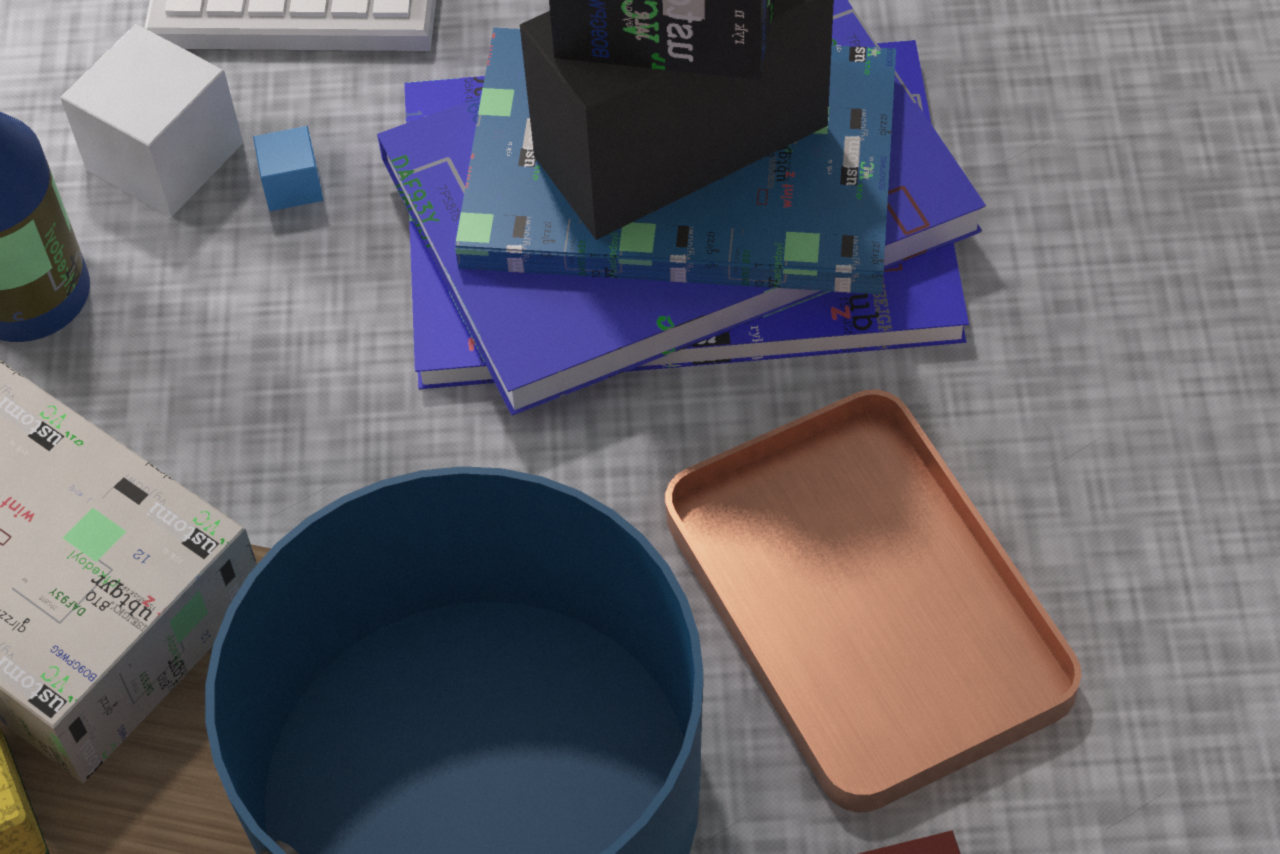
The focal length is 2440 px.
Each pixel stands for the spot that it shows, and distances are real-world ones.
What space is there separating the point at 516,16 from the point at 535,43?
18.5cm

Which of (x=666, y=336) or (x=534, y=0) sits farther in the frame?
(x=534, y=0)

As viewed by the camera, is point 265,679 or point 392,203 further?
point 392,203

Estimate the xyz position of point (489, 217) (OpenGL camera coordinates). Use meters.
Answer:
(-0.062, 0.086, -1.000)

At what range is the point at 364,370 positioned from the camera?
1017 millimetres

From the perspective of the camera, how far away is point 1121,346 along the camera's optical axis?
1.011 meters

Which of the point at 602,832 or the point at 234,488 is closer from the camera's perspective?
the point at 602,832

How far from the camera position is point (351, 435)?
1000mm

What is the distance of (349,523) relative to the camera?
2.889 ft

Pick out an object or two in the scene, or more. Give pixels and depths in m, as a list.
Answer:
- box (670, 118): 0.955 m
- block (288, 168): 1.046 m

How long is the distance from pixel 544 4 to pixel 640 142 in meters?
0.193

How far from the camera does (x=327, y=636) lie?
0.922 m

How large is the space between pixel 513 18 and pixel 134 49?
0.577ft

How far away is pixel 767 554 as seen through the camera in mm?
959

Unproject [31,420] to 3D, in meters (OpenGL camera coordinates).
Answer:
(-0.237, 0.003, -0.949)

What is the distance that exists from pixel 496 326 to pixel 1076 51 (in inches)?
12.05

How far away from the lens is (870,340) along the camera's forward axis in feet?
3.314

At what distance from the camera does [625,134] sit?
0.947 meters
